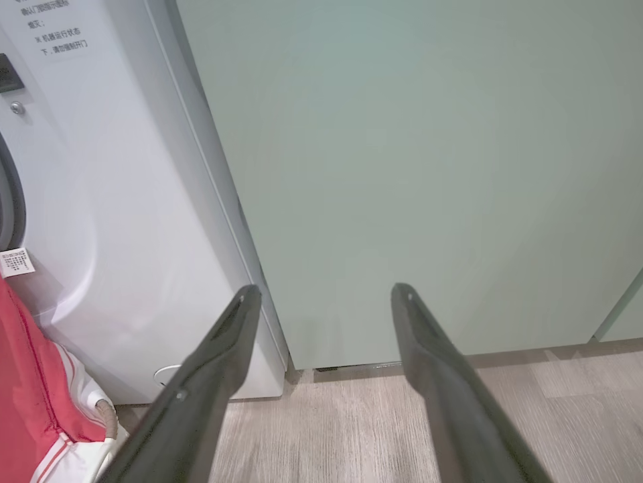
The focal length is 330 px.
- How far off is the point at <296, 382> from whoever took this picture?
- 55.8 cm
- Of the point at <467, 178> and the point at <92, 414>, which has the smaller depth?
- the point at <467, 178>
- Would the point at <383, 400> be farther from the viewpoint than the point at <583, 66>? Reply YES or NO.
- YES
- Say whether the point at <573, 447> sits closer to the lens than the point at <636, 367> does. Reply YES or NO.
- YES
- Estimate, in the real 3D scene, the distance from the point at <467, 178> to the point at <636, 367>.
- 52.3 cm
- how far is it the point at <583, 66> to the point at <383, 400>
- 48.5 cm
